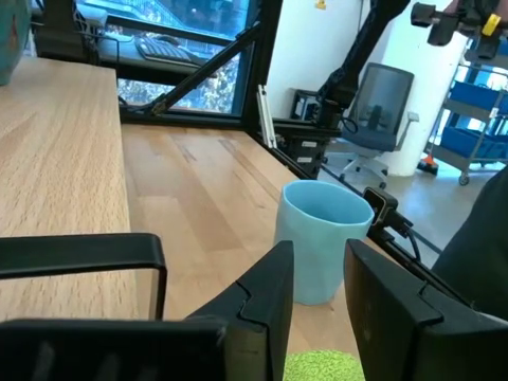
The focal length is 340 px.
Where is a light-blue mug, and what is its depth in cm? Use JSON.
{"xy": [308, 227], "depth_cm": 29.3}
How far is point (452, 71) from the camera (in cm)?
288.1
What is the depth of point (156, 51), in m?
1.093
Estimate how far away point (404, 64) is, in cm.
289.8
